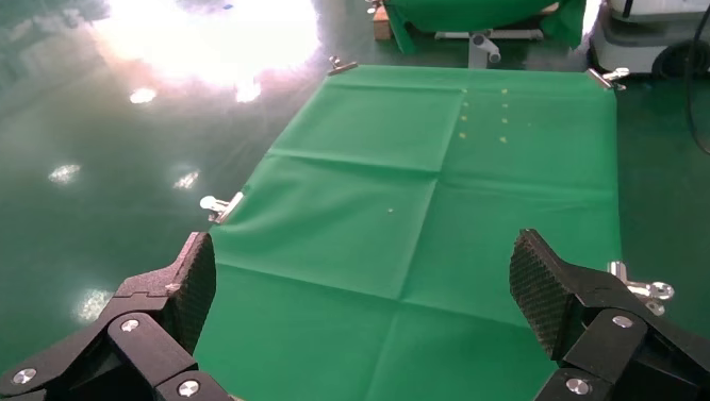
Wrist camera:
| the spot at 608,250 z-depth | 63.1 cm |
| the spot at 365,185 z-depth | 75.9 cm |
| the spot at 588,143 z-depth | 78.9 cm |
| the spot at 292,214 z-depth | 71.9 cm |
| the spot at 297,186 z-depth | 76.5 cm |
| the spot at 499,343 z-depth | 54.6 cm |
